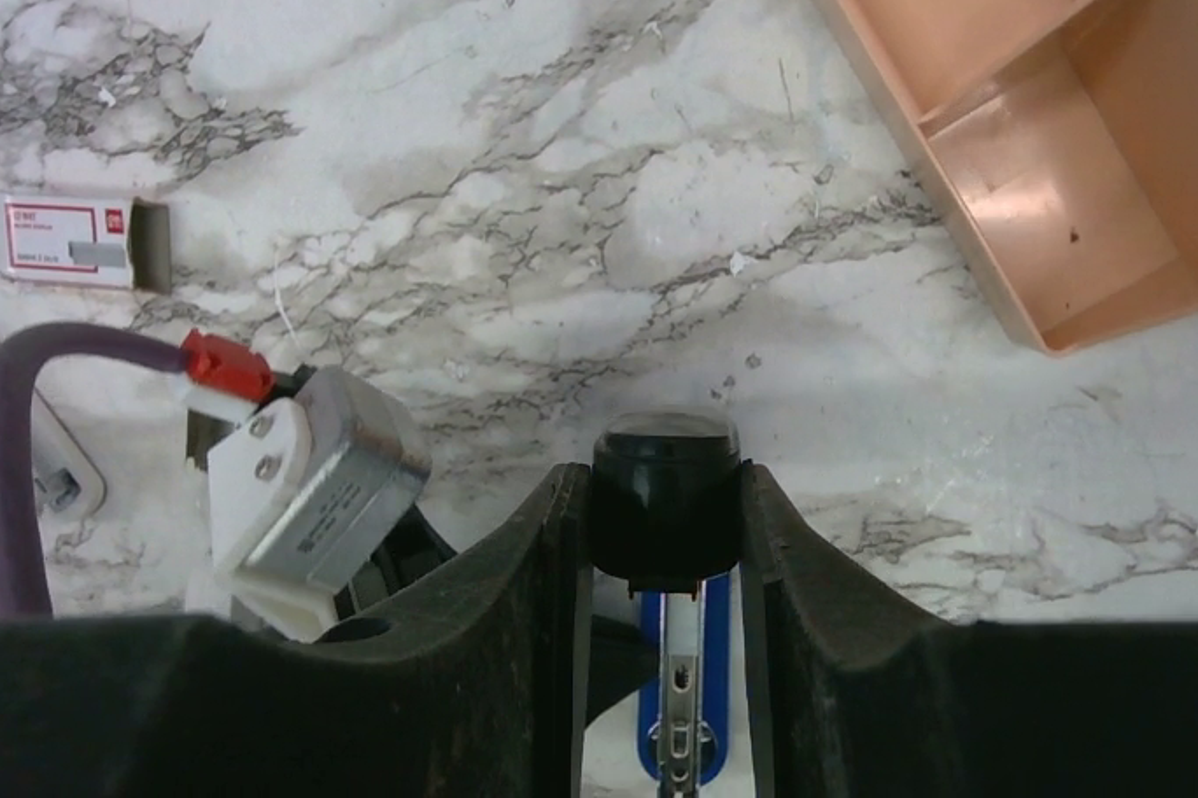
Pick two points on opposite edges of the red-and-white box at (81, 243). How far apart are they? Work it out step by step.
Physical span ≈ 3.6 cm
Edges: (79, 284), (85, 198)
Span in the image = √((85 - 79)² + (284 - 198)²) = 86 px
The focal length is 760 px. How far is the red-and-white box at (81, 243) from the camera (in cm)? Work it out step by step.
Depth = focal length · physical span / span in the image = 760 · 3.6 / 86 = 31.8 cm
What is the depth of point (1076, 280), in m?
0.261
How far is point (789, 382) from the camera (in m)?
0.286
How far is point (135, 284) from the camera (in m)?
0.312
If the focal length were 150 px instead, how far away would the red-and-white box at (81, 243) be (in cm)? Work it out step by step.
Depth = focal length · physical span / span in the image = 150 · 3.6 / 86 = 6.3 cm
